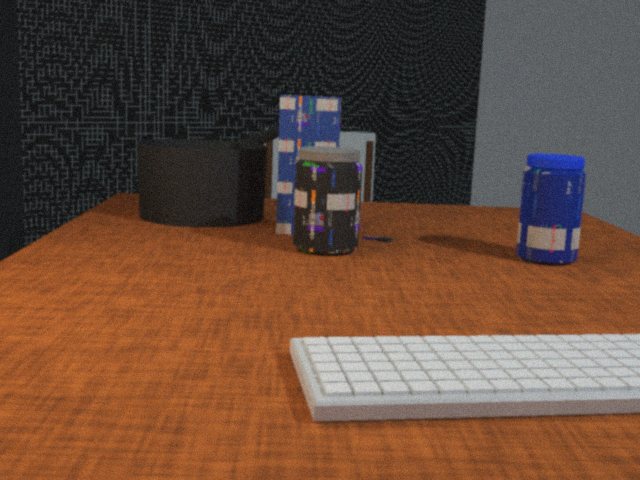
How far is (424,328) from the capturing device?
69.4cm

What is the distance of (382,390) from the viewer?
0.508 m

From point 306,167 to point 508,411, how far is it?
51.9 cm

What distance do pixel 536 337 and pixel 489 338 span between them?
0.043 m

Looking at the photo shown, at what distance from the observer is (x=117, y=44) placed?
3908mm

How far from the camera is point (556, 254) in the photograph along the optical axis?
0.968 m

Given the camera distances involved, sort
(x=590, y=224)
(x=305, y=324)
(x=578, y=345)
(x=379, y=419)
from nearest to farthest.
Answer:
(x=379, y=419) < (x=578, y=345) < (x=305, y=324) < (x=590, y=224)

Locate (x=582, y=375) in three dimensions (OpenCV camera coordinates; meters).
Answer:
(0.183, 0.095, 0.543)

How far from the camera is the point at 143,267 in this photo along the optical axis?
880 mm

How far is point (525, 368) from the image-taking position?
22.05 inches

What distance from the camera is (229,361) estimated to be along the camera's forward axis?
591 mm

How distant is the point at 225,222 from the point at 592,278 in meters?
0.522

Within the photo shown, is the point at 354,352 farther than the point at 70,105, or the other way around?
the point at 70,105

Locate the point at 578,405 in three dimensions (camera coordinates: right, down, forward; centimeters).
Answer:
(17.0, 10.9, 51.2)

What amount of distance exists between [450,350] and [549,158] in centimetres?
45.2

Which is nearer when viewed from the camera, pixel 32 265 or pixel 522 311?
pixel 522 311

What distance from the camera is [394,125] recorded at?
17.938 ft

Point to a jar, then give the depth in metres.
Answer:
(327, 201), 0.960 metres
